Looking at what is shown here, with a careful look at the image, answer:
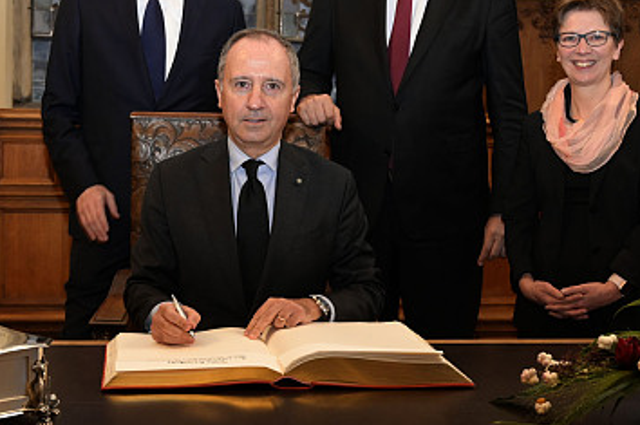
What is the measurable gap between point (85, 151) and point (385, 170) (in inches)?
36.0

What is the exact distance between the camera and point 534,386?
174cm

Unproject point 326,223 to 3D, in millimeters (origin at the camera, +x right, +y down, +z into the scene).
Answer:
(15, 25, 2621)

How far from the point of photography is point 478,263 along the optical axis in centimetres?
331

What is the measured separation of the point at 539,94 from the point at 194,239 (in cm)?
601

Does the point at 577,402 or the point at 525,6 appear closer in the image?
the point at 577,402

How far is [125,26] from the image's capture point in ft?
11.4

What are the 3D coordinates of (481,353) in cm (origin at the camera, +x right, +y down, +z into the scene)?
(31, 27, 215)

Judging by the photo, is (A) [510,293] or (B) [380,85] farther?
(A) [510,293]

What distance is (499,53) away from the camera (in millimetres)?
3255

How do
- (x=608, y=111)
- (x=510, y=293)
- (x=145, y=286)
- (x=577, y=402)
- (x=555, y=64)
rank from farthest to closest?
(x=555, y=64)
(x=510, y=293)
(x=608, y=111)
(x=145, y=286)
(x=577, y=402)

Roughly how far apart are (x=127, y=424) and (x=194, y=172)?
3.60 ft

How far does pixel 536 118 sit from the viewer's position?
3189mm

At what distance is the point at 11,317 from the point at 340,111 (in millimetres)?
2642

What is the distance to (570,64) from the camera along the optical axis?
10.3 feet

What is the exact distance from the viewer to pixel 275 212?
8.58 feet

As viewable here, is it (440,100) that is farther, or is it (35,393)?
(440,100)

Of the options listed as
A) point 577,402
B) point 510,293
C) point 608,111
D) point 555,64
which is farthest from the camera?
point 555,64

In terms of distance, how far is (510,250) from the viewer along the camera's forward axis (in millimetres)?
3159

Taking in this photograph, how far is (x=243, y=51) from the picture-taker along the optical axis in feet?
8.65

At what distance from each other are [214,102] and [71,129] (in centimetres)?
44

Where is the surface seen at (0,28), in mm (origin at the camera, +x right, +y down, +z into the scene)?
(-2280, -1319, 8126)

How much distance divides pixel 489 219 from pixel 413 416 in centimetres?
168
